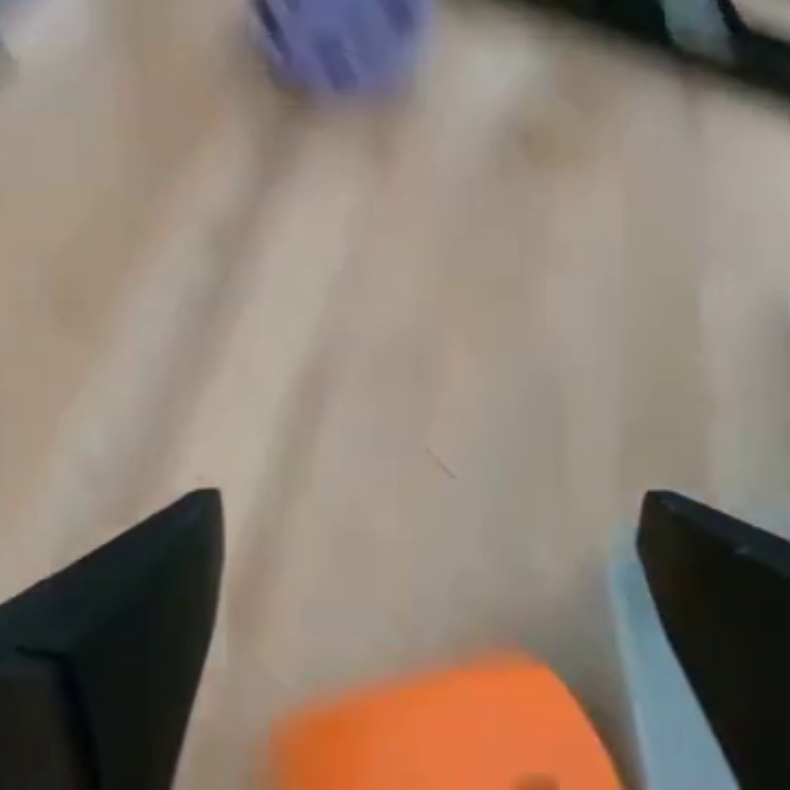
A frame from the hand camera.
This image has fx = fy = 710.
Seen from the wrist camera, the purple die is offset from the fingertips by 3.1cm to the left.
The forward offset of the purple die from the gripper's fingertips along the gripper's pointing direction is 32.2cm.
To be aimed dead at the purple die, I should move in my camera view up.
